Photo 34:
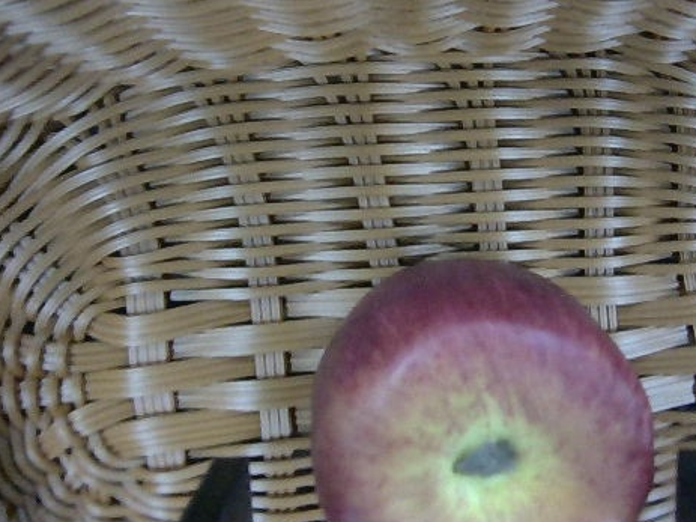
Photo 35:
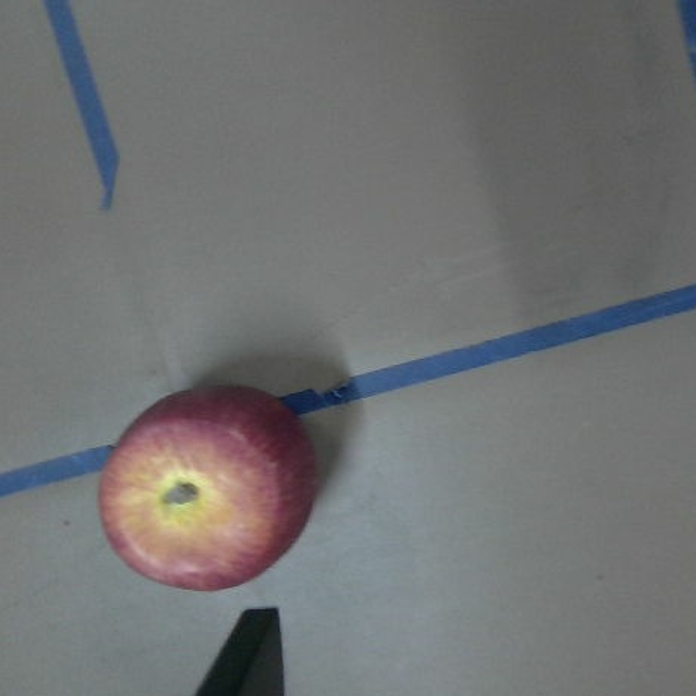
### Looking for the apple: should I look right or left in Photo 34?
right

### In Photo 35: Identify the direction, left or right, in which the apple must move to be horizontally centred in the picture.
right

